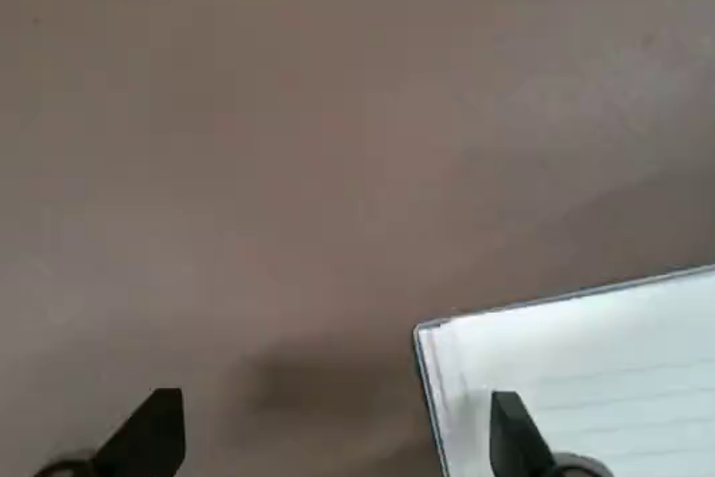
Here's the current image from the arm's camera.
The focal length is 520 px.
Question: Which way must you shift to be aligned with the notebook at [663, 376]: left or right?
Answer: right

